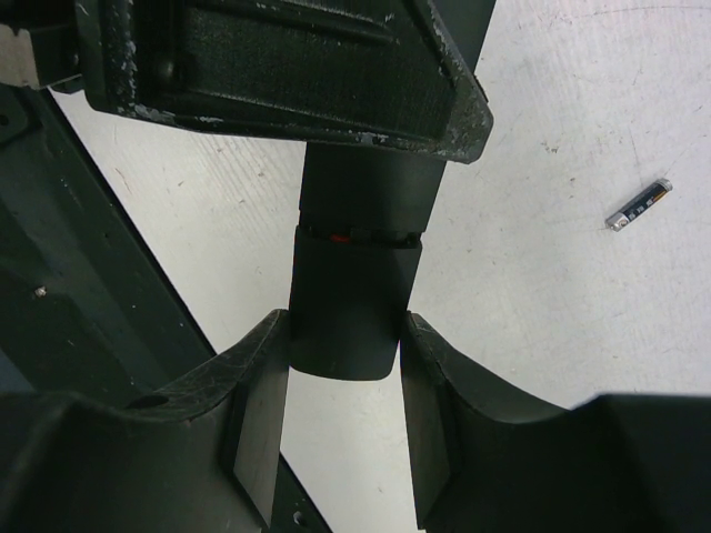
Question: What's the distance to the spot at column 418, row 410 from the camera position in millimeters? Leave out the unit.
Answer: 100

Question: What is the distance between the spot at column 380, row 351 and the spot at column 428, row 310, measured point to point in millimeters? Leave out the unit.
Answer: 170

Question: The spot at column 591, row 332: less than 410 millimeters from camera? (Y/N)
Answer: Y

